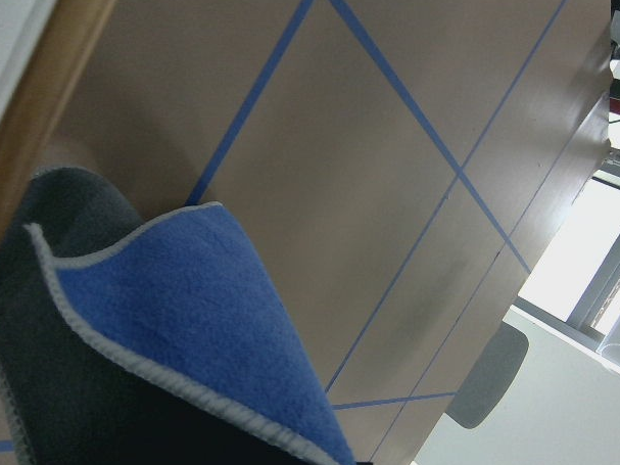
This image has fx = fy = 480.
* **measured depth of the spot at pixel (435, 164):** 59.8 cm
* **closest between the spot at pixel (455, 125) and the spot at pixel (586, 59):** the spot at pixel (455, 125)
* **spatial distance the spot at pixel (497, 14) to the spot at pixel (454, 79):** 9.1 cm
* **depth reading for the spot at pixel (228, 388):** 18.0 cm
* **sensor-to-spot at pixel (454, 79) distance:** 53.5 cm
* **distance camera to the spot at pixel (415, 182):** 58.3 cm
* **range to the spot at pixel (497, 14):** 53.8 cm
